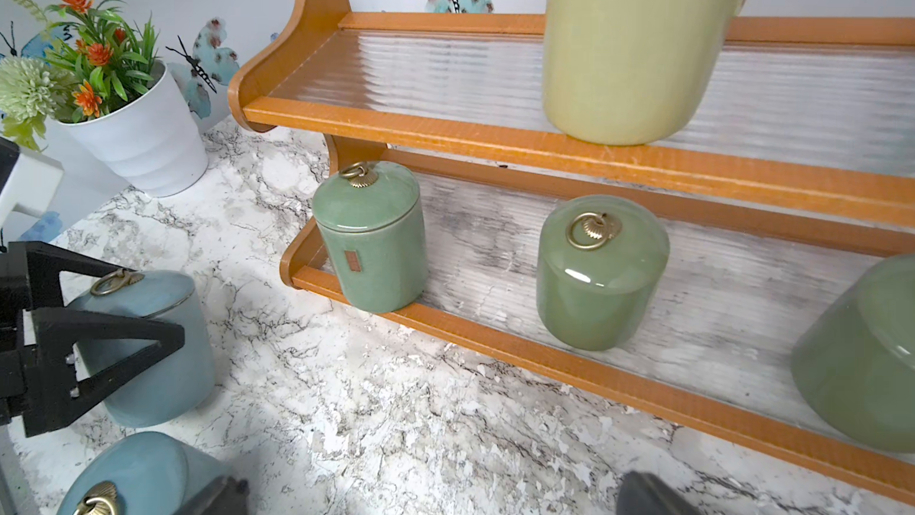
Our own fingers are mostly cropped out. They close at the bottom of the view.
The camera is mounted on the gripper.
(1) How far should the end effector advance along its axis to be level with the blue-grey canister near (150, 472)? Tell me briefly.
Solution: 85 mm from the fingertips.
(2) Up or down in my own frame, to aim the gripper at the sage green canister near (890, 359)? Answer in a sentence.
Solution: To aim directly at the sage green canister near (890, 359), the end effector must shift, in its own frame, down.
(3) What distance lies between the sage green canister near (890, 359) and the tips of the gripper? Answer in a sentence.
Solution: The sage green canister near (890, 359) is 241 mm away.
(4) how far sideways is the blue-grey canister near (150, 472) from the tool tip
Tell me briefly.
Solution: Approximately 151 mm left.
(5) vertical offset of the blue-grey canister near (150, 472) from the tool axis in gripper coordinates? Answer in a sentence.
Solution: The TCP, moving up or down in gripper coordinates to center on the blue-grey canister near (150, 472), needs to go 100 mm down.
